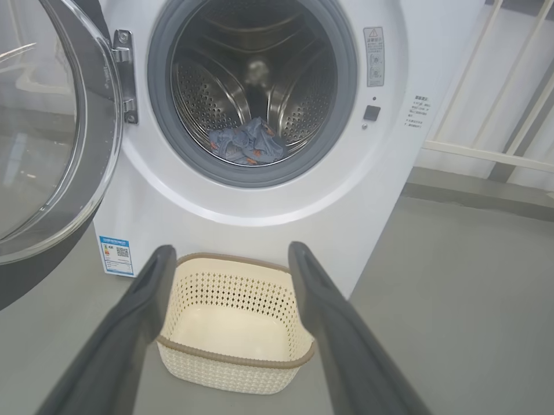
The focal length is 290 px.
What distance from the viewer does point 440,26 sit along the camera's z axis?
0.390 metres

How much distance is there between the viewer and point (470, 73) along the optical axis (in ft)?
4.079

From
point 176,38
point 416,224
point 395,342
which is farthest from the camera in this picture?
point 416,224

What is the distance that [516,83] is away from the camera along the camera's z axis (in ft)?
4.203

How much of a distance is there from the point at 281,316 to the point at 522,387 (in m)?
0.512

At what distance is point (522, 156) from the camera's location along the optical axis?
4.781ft

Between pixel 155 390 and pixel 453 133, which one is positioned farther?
pixel 453 133

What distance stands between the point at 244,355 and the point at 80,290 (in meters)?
0.392

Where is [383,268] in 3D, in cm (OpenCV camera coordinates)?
(31.1, 18.1, 88.2)

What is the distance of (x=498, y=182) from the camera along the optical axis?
1.599m

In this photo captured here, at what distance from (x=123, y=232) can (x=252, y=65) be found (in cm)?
51.5

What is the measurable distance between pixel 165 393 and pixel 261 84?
71.1 cm

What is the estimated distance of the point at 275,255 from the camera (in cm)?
58.9

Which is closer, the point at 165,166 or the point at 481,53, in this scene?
the point at 165,166

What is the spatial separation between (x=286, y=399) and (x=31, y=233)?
47.1 centimetres

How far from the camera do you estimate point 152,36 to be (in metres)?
0.382

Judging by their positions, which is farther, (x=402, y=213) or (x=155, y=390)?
(x=402, y=213)

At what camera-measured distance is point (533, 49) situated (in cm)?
121.8

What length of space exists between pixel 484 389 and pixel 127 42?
893mm

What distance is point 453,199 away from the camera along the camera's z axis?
1.446 meters

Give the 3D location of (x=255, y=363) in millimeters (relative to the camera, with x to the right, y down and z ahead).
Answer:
(-29, 214, 388)

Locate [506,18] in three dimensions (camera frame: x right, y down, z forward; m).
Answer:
(0.901, -0.744, 1.156)

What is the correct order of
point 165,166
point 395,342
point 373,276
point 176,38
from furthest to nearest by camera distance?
point 373,276 → point 395,342 → point 165,166 → point 176,38
